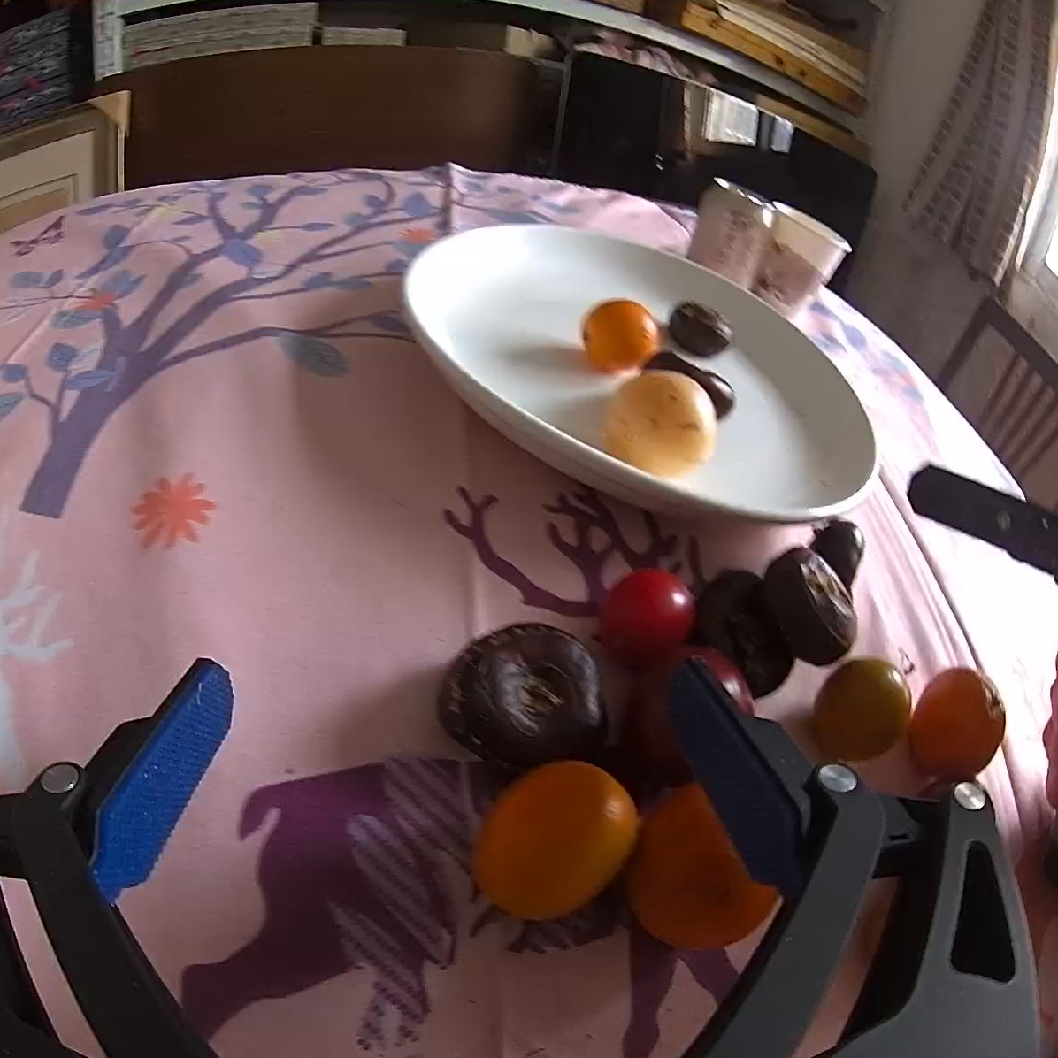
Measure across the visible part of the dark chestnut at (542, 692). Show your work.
True size ~ 4.3 cm
Edges: (438, 708), (599, 684)
Size in pixels = sqrt((599 - 438)**2 + (708 - 684)**2) = 163 px
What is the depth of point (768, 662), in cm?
14.5
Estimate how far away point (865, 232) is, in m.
1.06
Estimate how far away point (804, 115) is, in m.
0.87
